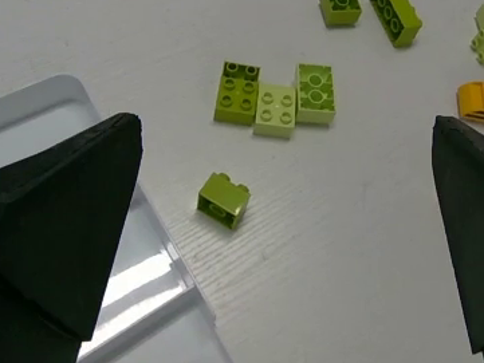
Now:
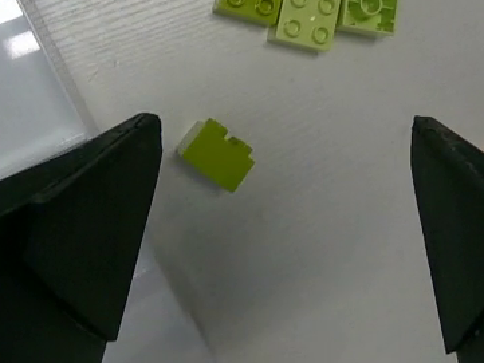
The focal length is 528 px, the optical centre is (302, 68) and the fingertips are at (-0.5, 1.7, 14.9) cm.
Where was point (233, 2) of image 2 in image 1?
[225, 103]
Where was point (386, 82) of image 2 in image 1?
[343, 153]
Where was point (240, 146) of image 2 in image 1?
[238, 185]
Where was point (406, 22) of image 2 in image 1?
[347, 113]
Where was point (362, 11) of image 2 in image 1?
[311, 101]
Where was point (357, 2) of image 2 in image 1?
[306, 96]
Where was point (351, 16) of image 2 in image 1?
[304, 106]
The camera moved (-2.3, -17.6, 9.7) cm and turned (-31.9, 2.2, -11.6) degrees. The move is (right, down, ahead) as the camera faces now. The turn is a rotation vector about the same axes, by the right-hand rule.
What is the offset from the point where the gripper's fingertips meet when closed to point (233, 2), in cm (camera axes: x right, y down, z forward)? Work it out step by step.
In image 1: (225, 103)
Lens distortion: small
With the camera's turn undone = (225, 103) rotated by (31.9, -2.2, 11.6) degrees = (218, -235)
Disparity in y = -235 - 2 = -237 px
Pixels from centre = -235 - 68 = -303 px
Depth = (focal length * move down - pixels from centre * move ahead) / disparity = (528 * (-17.6) - (-303) * 9.7) / (-237) = (-9292.8 - (-2939.1)) / (-237) = -6353.7 / (-237) = 26.8 cm
Right of the camera = (x - centre x) * depth / focal length = (233 - 302) * 26.8 / 528 = -3.5 cm
Down from the camera = (y - centre y) * depth / focal length = (2 - 68) * 26.8 / 528 = -3.4 cm
From the fingertips = (right, down, depth) - fingertips = (-3.5, -3.4, 26.8) - (-0.5, 1.7, 14.9) = (-3.0, -5.1, 11.9) cm
Would closing now pinch that exact spot? no
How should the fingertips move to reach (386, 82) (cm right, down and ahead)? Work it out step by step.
In image 1: (343, 153)
Lens distortion: small
With the camera's turn undone = (343, 153) rotated by (31.9, -2.2, 11.6) degrees = (337, -146)
Disparity in y = -146 - 82 = -228 px
Pixels from centre = -146 - 68 = -214 px
Depth = (focal length * move down - pixels from centre * move ahead) / disparity = (528 * (-17.6) - (-214) * 9.7) / (-228) = (-9292.8 - (-2075.8)) / (-228) = -7217 / (-228) = 31.7 cm
Right of the camera = (x - centre x) * depth / focal length = (386 - 302) * 31.7 / 528 = 5.0 cm
Down from the camera = (y - centre y) * depth / focal length = (82 - 68) * 31.7 / 528 = 0.8 cm
From the fingertips = (right, down, depth) - fingertips = (5.0, 0.8, 31.7) - (-0.5, 1.7, 14.9) = (5.5, -0.9, 16.8) cm
Would closing now pinch that exact spot? no
